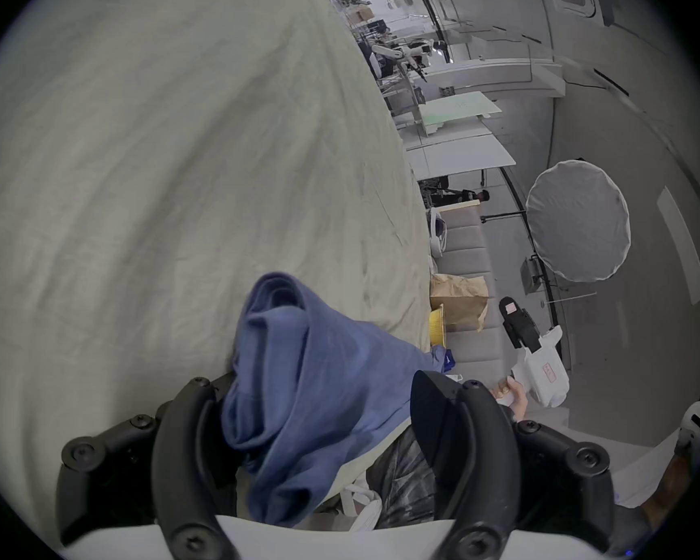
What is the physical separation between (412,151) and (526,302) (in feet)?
18.108

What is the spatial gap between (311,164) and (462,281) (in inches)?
34.54

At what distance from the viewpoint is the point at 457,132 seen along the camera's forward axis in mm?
3021

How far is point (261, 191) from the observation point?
0.387 ft

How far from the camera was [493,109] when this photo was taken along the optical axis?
2.642m

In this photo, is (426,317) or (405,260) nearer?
(405,260)

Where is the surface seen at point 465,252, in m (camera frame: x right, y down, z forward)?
(0.674, -0.155, 1.235)

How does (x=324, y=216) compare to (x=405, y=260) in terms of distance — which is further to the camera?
(x=405, y=260)

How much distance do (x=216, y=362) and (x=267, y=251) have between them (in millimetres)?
64

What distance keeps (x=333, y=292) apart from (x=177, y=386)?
13.5 cm

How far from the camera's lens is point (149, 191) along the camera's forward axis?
5.9cm

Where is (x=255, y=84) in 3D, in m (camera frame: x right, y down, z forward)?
(-0.063, -0.133, 0.110)

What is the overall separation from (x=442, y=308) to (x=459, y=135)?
3.504m

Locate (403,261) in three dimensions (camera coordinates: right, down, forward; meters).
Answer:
(0.114, -0.040, 0.484)

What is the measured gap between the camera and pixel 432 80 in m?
3.697

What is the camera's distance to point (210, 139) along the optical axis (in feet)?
0.275

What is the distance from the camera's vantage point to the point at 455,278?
3.003ft

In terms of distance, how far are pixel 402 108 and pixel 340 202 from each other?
17.689 feet

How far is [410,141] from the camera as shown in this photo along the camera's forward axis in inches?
133.76

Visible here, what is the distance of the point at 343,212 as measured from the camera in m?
0.221

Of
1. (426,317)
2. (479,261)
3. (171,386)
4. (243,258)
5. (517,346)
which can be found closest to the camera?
(171,386)

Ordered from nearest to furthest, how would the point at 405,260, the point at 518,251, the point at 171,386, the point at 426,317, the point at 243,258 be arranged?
the point at 171,386, the point at 243,258, the point at 405,260, the point at 426,317, the point at 518,251

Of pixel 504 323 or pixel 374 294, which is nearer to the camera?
pixel 374 294
